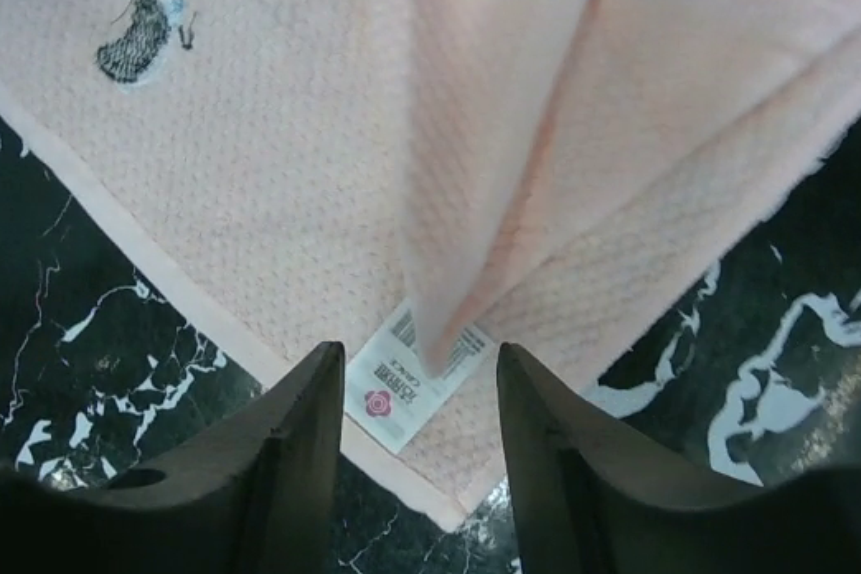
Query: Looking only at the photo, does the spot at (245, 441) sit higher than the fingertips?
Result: no
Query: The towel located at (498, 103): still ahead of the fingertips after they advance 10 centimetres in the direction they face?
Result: no
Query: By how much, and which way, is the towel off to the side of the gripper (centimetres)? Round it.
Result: 2 centimetres right
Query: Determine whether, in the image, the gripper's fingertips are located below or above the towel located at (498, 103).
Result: below
